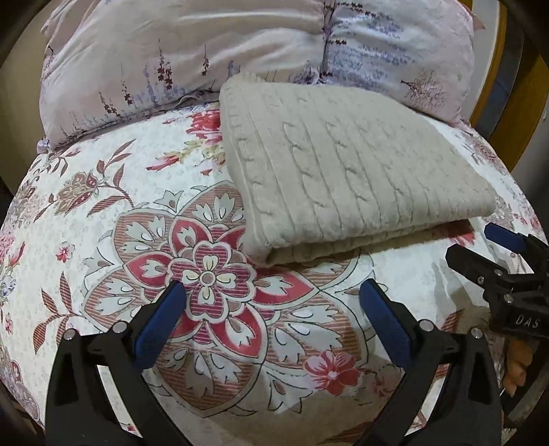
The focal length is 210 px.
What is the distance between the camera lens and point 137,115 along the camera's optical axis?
24.6 centimetres

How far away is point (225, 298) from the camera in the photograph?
0.110 m

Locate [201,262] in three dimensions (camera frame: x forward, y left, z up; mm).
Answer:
(123, 44, -23)

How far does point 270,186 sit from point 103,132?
0.329m

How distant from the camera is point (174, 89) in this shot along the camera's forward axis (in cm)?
22.8

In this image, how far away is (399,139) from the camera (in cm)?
14.4

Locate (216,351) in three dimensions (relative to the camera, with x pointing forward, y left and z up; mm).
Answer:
(93, 29, -66)

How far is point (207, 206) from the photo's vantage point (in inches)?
5.81

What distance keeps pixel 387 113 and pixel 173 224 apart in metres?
0.220

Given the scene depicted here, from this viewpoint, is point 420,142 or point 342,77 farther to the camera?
point 342,77

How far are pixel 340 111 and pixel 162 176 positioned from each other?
16.6 centimetres

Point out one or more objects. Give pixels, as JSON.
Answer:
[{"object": "folded beige cable-knit sweater", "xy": [343, 171]}, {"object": "floral bedsheet", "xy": [85, 213]}]

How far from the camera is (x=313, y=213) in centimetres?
10.3

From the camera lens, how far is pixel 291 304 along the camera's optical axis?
0.111 meters

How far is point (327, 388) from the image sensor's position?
3.27 inches

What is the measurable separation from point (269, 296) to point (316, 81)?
319 mm

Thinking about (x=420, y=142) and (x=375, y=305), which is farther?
(x=420, y=142)

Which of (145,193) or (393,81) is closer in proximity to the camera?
(145,193)
